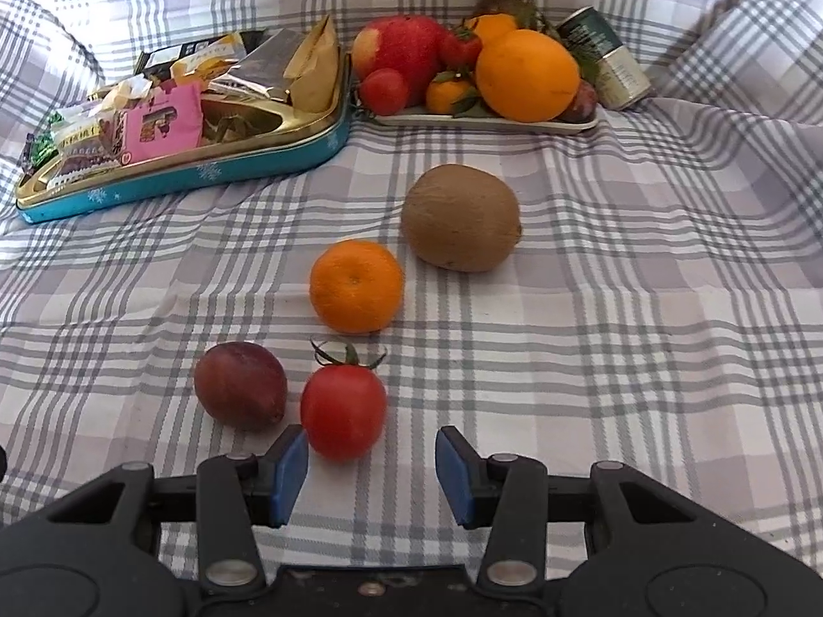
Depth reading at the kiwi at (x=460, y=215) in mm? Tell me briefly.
From the lens, the kiwi at (x=460, y=215) is about 215 mm away.
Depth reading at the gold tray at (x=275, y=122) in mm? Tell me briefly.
From the lens, the gold tray at (x=275, y=122) is about 308 mm away.
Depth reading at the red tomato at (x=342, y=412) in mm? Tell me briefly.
From the lens, the red tomato at (x=342, y=412) is about 172 mm away.
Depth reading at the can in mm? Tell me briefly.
From the lens, the can is about 344 mm away.
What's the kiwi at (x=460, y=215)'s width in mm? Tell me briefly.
Width-wise, the kiwi at (x=460, y=215) comes in at 57 mm.
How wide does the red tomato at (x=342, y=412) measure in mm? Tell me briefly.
Width-wise, the red tomato at (x=342, y=412) comes in at 32 mm.
